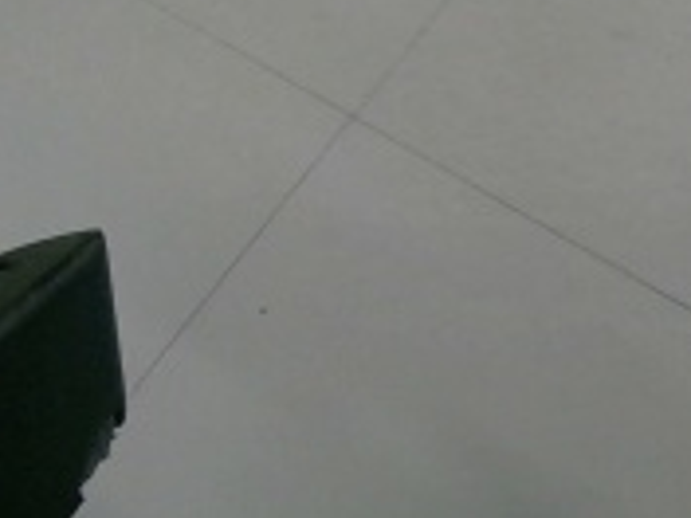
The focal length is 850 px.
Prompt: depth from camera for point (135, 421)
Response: Roughly 17.8 cm.

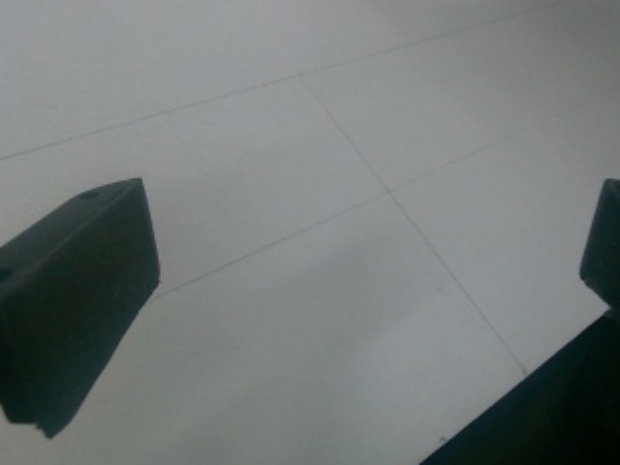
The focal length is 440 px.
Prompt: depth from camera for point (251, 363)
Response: Roughly 17.1 cm.

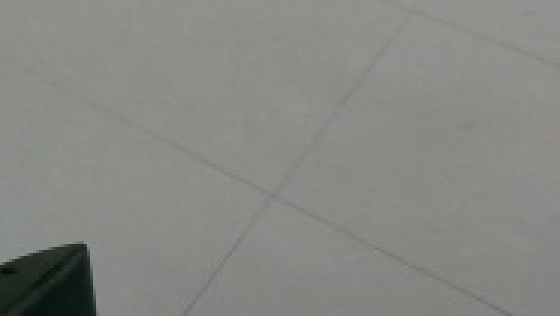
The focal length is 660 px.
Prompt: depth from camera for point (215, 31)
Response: Roughly 25.4 cm.

